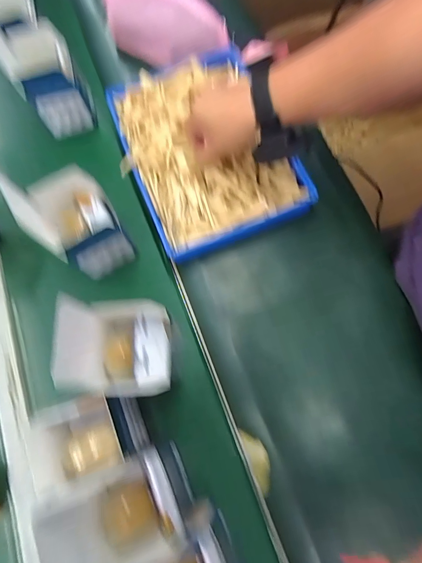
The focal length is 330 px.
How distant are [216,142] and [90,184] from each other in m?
0.175

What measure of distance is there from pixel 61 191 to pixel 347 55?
0.364 m

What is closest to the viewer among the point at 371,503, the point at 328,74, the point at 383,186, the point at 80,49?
the point at 328,74

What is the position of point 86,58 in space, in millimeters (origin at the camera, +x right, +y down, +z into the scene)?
(-366, -653, 974)

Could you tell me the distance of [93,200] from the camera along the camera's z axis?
452 mm

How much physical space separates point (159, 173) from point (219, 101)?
13.9 cm

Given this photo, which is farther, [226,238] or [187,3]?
[187,3]

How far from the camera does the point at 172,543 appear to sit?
0.312 metres

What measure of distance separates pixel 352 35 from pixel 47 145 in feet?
2.658

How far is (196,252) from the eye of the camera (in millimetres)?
482

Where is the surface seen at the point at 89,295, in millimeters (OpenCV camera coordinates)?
(-183, 22, 502)

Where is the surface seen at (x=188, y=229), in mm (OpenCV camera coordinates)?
(-34, -77, 496)

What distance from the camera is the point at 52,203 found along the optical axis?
1.432 ft

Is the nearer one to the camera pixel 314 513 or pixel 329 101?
pixel 329 101

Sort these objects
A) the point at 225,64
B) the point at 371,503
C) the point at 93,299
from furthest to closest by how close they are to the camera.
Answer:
the point at 225,64, the point at 93,299, the point at 371,503

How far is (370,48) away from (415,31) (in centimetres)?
3.9

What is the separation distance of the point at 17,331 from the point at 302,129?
0.503m

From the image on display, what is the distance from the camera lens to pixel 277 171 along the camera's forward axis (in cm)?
48.2

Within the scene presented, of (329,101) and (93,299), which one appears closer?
(329,101)

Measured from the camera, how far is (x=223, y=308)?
0.494 metres

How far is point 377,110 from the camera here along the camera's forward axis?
1.201 feet

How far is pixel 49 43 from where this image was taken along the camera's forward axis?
1.728 ft

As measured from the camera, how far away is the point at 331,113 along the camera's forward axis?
0.371 metres
